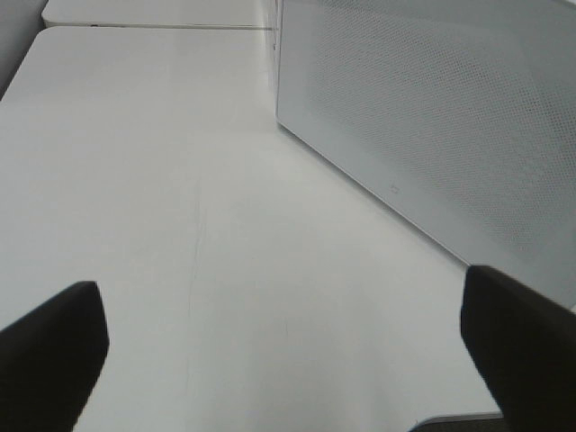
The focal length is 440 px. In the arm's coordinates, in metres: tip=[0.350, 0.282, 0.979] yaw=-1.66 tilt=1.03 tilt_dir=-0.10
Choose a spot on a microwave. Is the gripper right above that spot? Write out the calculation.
Microwave: pixel (438, 101)
Where the gripper would land: below the picture
Error right in the picture: about 0.128 m
Error up in the picture: about 0.231 m
Picture right, in the arm's axes = (cos(yaw), sin(yaw)) = (cos(-1.66), sin(-1.66)) = (-0.089, -0.996)
Picture up, in the arm's axes = (-sin(yaw), cos(yaw)) = (0.996, -0.089)
Move = error right * picture right + error up * picture up = 0.128 * (-0.089, -0.996) + 0.231 * (0.996, -0.089) = (0.219, -0.148) m
New position = tip + move = (0.350, 0.282) + (0.219, -0.148) = (0.569, 0.134) m
Length of the move = sqrt(0.219^2 + (-0.148)^2) = 0.264 m
Lined up (within 0.02 m)? 0.264 >= 0.02, so no
